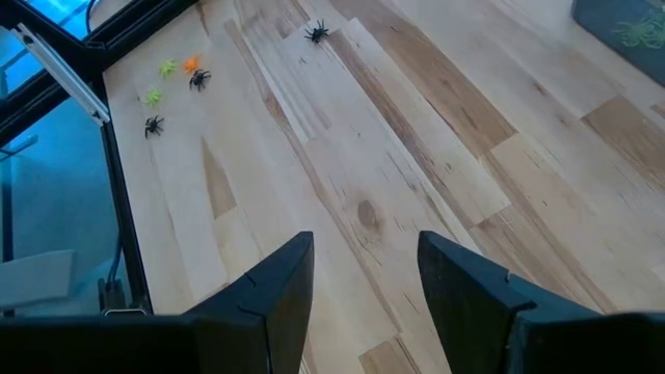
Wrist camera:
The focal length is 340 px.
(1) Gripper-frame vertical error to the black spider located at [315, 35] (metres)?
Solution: 0.084 up
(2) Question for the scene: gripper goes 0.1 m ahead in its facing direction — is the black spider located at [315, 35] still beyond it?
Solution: Yes
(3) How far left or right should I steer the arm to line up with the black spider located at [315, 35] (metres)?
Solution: 0.041 to the left
